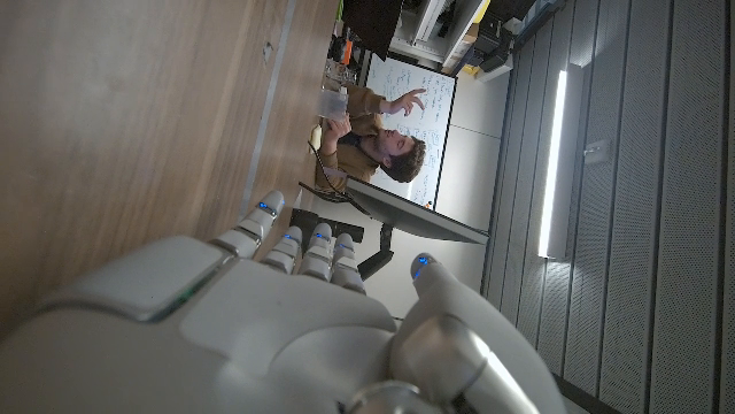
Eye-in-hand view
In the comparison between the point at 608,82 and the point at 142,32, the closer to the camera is the point at 142,32.
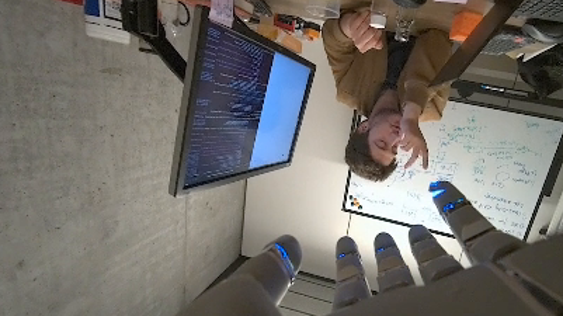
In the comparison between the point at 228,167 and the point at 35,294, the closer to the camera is the point at 228,167.
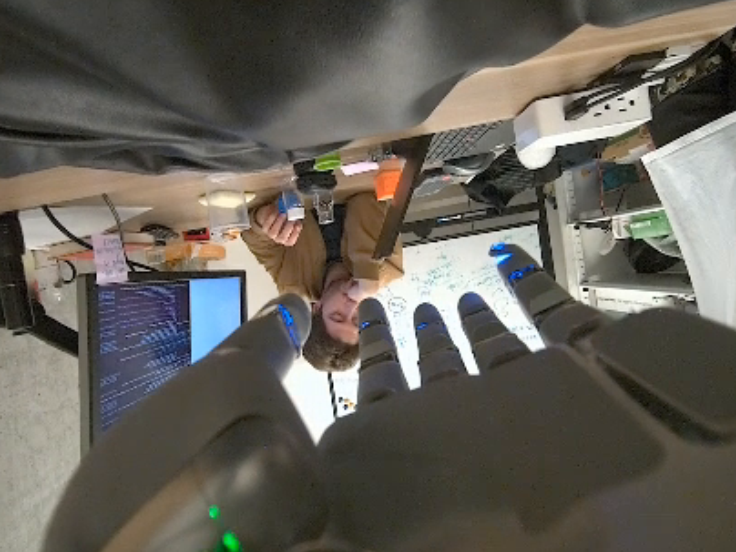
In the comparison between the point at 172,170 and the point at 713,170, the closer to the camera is the point at 172,170.
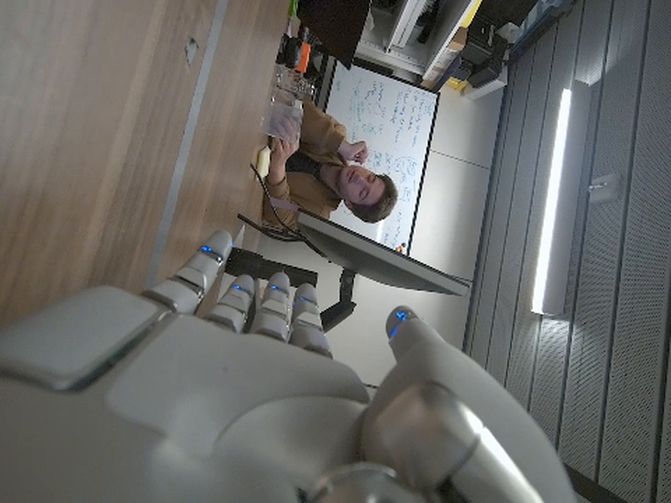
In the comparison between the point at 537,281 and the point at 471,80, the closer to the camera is the point at 537,281.
